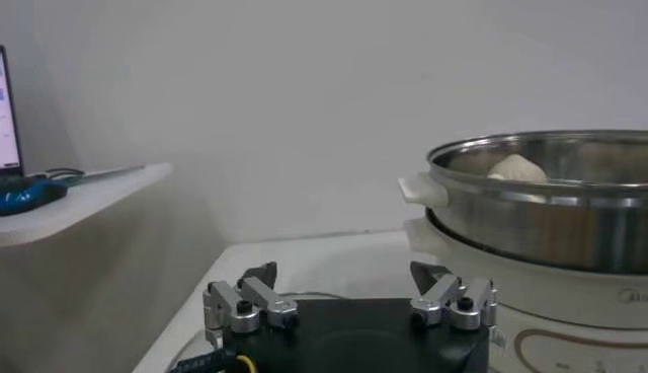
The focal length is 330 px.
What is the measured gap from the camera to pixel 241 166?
0.726 metres

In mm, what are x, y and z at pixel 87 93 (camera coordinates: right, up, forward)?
(-503, 201, 690)

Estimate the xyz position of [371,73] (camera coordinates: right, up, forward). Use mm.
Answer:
(87, 231, 661)

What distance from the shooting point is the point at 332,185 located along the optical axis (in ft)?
2.399

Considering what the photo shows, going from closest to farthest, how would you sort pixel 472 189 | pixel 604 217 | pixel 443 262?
1. pixel 604 217
2. pixel 472 189
3. pixel 443 262

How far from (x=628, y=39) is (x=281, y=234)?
2.601ft

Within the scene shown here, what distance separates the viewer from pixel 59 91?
2.268ft

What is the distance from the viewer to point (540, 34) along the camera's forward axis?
0.629 m

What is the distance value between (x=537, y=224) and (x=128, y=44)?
76.2cm

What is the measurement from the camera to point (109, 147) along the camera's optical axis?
0.722 meters

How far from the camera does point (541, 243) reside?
0.915 feet

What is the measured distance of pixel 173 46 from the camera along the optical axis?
0.658 meters

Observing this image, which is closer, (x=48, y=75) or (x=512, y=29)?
(x=512, y=29)

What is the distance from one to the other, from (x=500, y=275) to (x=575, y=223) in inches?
3.26

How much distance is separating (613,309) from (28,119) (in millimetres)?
1012

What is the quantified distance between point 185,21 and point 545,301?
726 mm

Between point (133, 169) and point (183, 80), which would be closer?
point (133, 169)

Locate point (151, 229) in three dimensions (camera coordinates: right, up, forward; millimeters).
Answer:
(-413, -93, 776)

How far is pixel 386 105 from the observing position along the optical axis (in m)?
0.678

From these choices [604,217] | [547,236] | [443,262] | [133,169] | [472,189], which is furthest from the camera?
[133,169]

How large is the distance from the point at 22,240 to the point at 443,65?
0.694 meters

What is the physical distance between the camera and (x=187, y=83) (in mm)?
678

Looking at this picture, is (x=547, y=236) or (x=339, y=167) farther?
(x=339, y=167)
